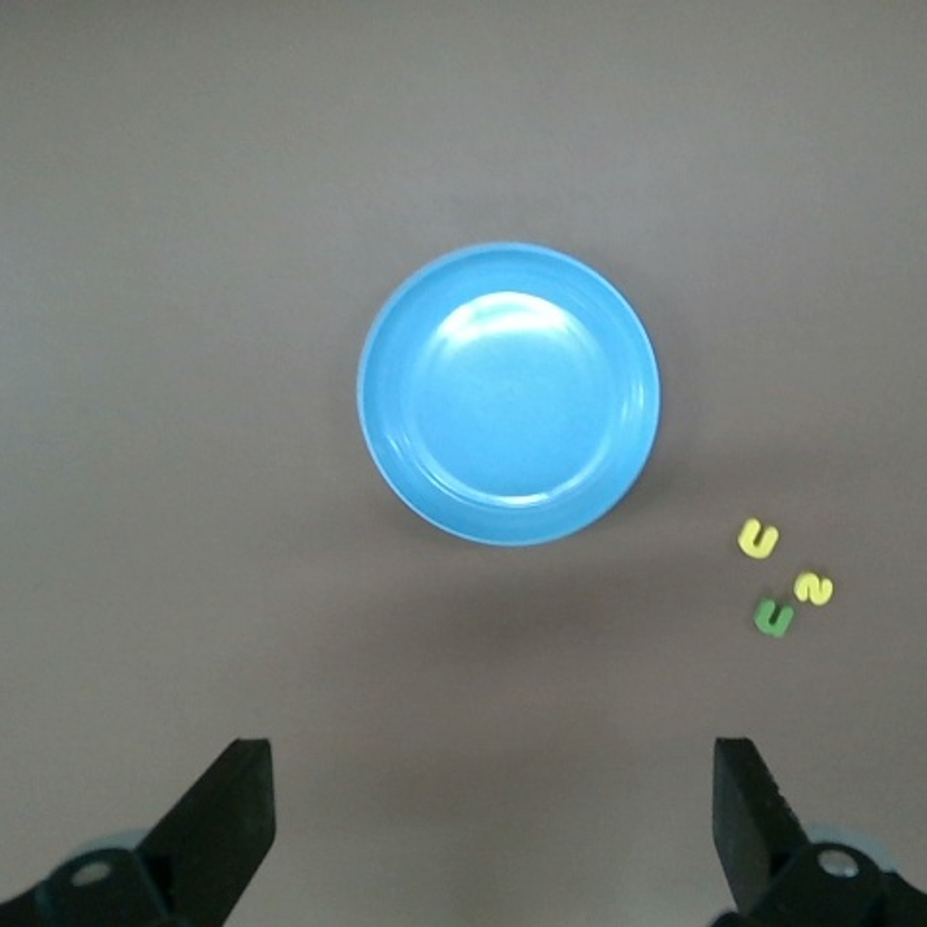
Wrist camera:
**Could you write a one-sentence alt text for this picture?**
A plate and three small letter-shaped pieces lie on a plain surface, with two dark gripper fingers at the bottom edge.

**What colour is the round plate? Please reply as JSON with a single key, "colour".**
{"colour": "blue"}

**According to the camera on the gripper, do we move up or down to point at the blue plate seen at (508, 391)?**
up

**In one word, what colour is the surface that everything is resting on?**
Grey

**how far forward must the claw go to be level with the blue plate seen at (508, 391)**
35.5cm

